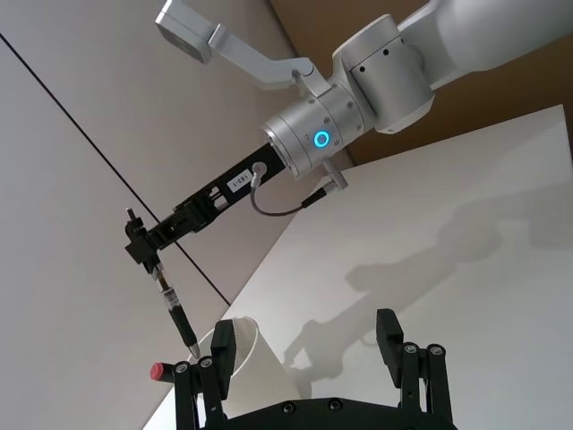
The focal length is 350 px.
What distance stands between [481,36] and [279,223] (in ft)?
1.734

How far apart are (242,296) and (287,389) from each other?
0.929ft

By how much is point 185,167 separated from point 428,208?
16.00 inches

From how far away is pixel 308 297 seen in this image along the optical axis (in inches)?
20.58

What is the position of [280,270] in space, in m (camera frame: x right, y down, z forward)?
(-0.013, 0.108, 0.631)

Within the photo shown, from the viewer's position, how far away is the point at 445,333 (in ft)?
1.189

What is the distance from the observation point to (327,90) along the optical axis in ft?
0.993

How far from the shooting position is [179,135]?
23.61 inches

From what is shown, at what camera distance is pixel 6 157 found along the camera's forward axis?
421 millimetres

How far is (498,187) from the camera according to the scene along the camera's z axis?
1.686 ft

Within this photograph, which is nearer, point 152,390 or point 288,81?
point 288,81

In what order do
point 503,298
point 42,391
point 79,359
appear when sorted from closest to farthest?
point 503,298
point 42,391
point 79,359

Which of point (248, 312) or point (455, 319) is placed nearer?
point (455, 319)

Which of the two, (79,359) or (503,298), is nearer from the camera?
(503,298)

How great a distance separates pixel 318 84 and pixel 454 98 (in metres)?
0.551

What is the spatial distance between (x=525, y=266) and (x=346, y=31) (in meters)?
0.603

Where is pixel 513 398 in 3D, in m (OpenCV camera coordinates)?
(0.183, 0.153, 0.284)

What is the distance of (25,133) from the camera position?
0.438 meters

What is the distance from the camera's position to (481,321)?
354 millimetres

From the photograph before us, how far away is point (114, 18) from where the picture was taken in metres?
0.544

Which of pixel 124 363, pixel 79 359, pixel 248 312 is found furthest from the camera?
pixel 248 312

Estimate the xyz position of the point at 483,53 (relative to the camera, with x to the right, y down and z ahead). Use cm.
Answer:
(15.9, -12.8, 28.5)

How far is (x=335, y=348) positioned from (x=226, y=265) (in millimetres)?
277
